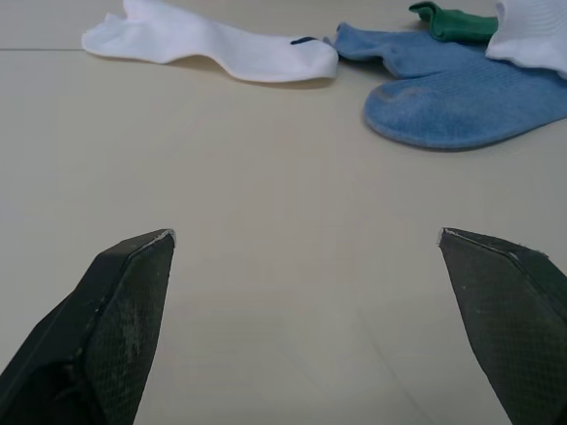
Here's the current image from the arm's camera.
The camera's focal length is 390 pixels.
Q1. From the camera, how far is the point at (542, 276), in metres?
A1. 0.068 metres

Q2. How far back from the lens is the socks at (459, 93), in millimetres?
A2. 240 millimetres

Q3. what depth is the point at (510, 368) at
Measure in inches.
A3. 2.9 inches

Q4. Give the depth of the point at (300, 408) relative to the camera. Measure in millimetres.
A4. 103 millimetres

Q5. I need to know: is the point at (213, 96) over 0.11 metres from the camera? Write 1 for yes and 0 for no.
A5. 1

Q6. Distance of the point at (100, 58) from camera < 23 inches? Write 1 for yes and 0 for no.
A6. 1

